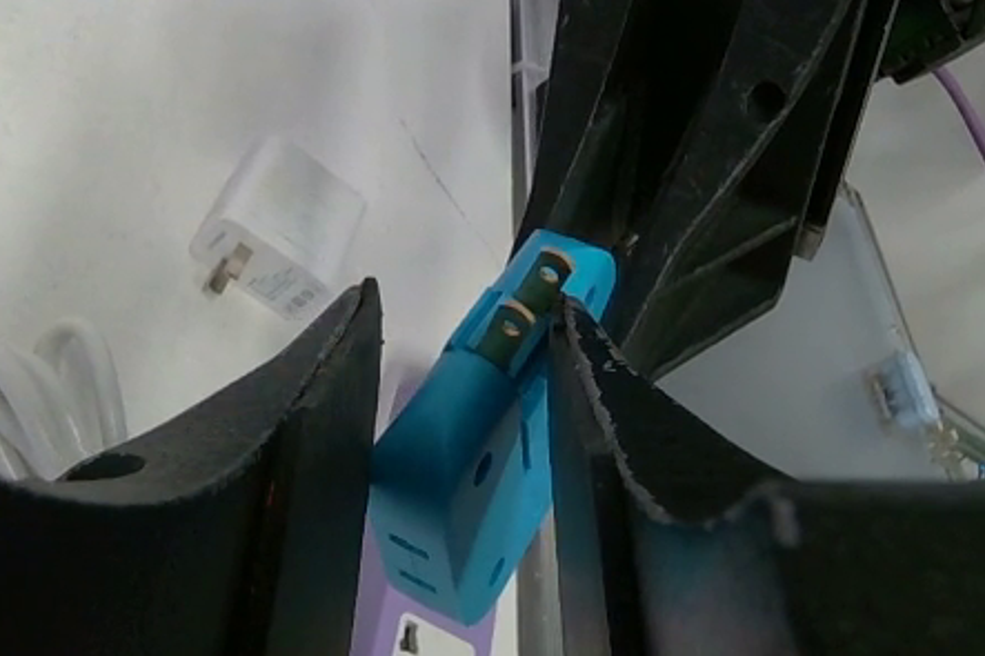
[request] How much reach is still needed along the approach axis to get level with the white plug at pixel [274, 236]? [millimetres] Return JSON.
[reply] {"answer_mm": 123}
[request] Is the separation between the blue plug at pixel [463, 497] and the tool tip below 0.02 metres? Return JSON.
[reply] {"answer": false}
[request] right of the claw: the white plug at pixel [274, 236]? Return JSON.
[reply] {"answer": false}
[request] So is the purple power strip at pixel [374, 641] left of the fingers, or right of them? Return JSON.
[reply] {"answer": "left"}
